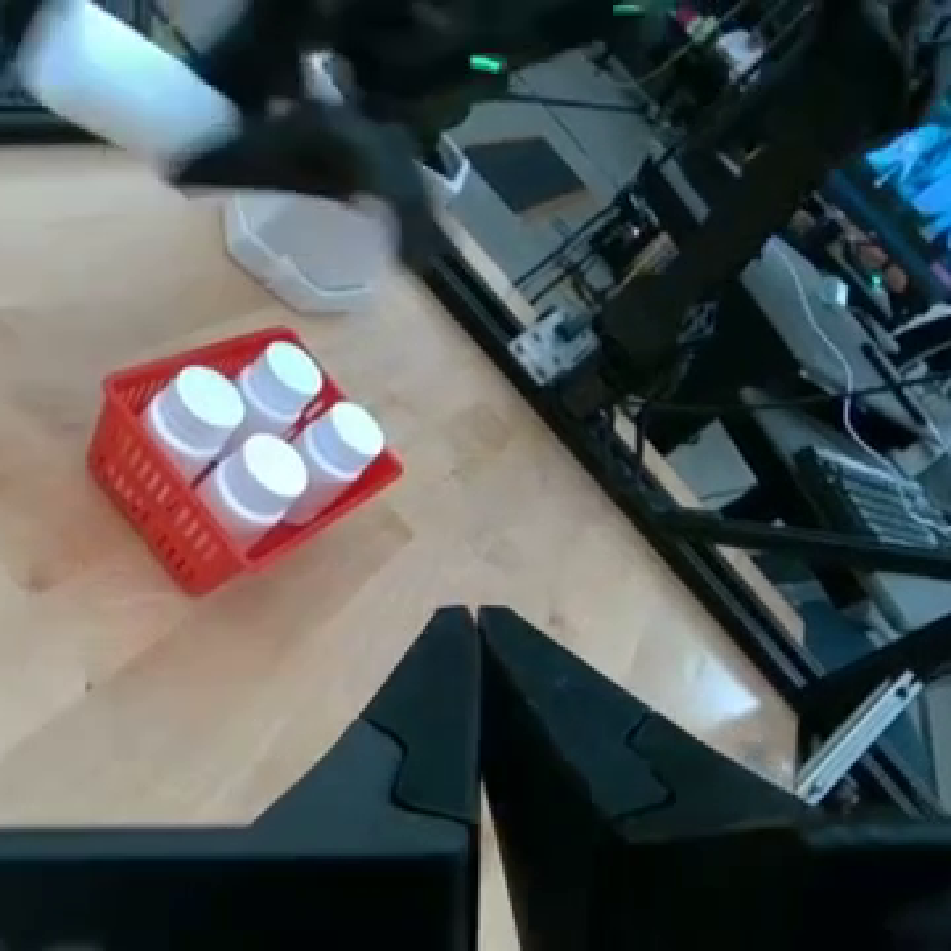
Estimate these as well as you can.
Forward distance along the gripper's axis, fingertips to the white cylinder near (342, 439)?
About 34 cm.
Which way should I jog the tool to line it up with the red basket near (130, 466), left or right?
left
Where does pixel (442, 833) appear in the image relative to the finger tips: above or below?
In the image, pixel (442, 833) is below the finger tips.
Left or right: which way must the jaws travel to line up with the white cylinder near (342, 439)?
For the white cylinder near (342, 439), it's left.
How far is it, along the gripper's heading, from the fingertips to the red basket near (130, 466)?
28 cm.
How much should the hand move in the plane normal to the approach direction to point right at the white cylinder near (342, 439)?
The gripper should go 4 cm left and 8 cm down.
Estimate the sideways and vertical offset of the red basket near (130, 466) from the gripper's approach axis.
To center the red basket near (130, 466) on the tool axis, the gripper moves 13 cm left and 7 cm down.
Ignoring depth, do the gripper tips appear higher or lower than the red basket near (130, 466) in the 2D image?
The gripper tips are lower in the 2D image.
